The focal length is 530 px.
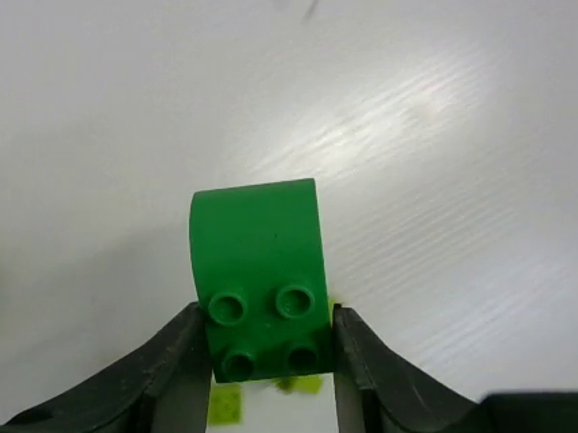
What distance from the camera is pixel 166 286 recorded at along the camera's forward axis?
0.232 metres

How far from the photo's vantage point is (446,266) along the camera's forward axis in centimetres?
26.1

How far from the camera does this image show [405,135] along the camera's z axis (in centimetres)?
25.7

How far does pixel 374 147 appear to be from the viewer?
0.831 ft

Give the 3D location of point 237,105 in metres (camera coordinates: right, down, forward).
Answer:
(-0.023, -0.049, 0.239)

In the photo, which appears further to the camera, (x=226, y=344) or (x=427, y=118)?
(x=427, y=118)

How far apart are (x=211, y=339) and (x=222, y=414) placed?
0.373 feet

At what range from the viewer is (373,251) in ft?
0.828

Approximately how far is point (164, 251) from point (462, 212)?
0.145 meters

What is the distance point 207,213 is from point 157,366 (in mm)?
43

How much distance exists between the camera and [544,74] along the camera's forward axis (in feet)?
0.898

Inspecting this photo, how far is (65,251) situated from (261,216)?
130 mm

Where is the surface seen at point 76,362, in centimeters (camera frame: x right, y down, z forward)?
(-9.1, 6.2, 22.3)

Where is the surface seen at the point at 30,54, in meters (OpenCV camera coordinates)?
(-0.106, -0.066, 0.221)

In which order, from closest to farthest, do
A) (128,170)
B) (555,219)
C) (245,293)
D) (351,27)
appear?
(245,293) < (128,170) < (351,27) < (555,219)

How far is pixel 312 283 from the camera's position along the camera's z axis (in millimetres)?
127

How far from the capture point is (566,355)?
0.904 feet

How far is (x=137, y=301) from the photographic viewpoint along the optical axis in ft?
0.751

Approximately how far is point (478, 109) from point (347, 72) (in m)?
0.070

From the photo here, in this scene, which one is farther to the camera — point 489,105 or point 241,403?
point 489,105

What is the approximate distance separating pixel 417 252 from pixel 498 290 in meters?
0.050

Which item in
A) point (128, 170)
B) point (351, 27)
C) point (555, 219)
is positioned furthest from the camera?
point (555, 219)
